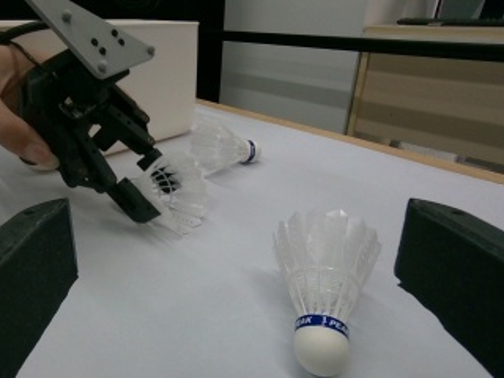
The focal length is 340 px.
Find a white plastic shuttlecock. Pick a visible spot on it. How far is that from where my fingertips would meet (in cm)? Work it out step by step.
Where the fingertips would meet: at (231, 208), depth: about 11.2 cm
White plastic shuttlecock: at (326, 243), depth: about 18.5 cm
Ahead = object depth - fingertip depth = 18.5 - 11.2 = 7.3 cm
Right of the fingertips: about 5.8 cm
Down from the fingertips: about 2.3 cm
Straight-line distance = sqrt(ahead^2 + right^2 + down^2) = sqrt(7.3^2 + 5.8^2 + 2.3^2) = 9.6 cm
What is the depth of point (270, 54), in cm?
160.6
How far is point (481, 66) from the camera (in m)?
1.113
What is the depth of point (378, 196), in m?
0.330
